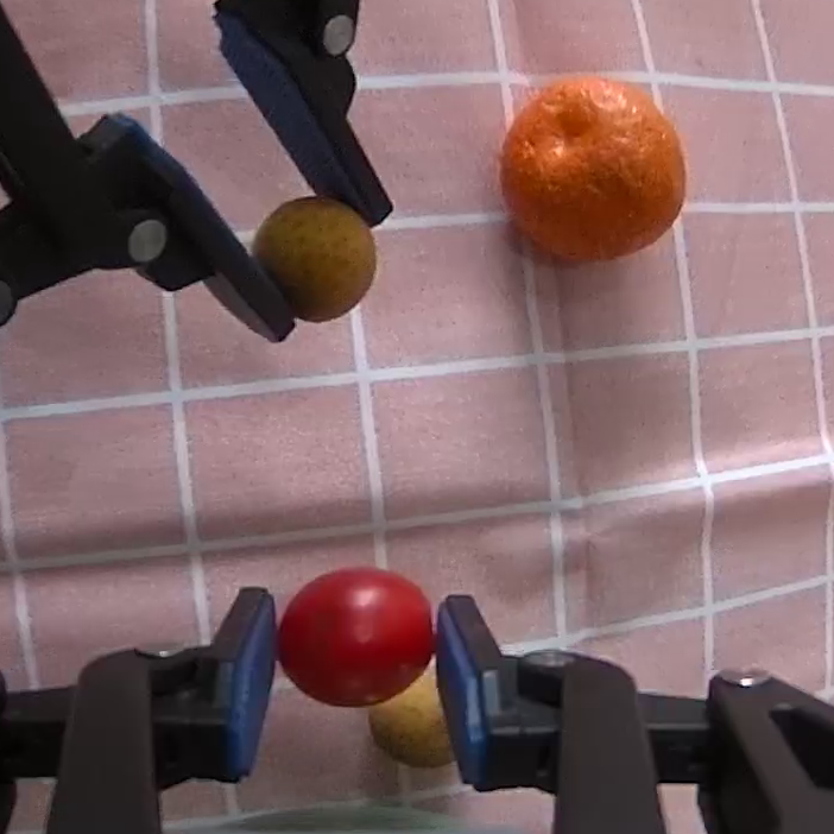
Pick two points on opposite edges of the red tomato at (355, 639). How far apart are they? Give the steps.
True size ≈ 2.4 cm
Endpoints: (355, 568), (355, 706)
Size in the image = 706 - 568 = 138 px
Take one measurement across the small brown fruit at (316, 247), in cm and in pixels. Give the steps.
True size ≈ 2.4 cm
Endpoints: (285, 202), (355, 305)
Size in the image = sqrt((355 - 285)^2 + (305 - 202)^2) = 125 px
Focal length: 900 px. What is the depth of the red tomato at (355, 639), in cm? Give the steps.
Depth = focal length * true size / size in the image = 900 * 2.4 / 138 = 15.7 cm
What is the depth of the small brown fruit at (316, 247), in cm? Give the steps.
Depth = focal length * true size / size in the image = 900 * 2.4 / 125 = 17.3 cm
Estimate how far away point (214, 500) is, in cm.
22.2
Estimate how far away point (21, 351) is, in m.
0.217
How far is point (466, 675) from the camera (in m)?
0.111
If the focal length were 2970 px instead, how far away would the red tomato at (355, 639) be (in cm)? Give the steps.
Depth = focal length * true size / size in the image = 2970 * 2.4 / 138 = 51.7 cm
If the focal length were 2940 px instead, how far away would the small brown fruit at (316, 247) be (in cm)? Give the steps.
Depth = focal length * true size / size in the image = 2940 * 2.4 / 125 = 56.4 cm
